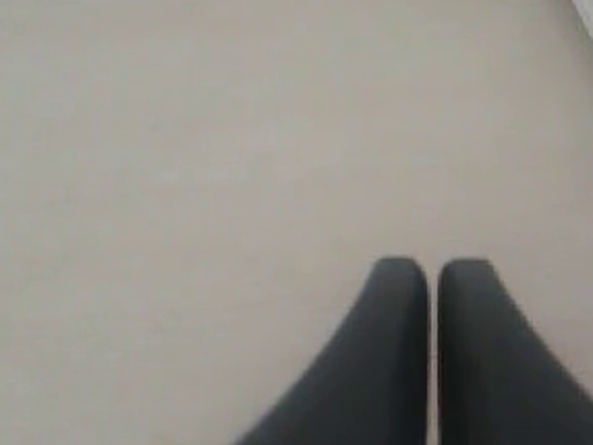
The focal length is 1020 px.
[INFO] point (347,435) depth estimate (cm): 8
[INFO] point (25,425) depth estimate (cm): 38
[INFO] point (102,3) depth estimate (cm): 64
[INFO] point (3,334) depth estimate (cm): 42
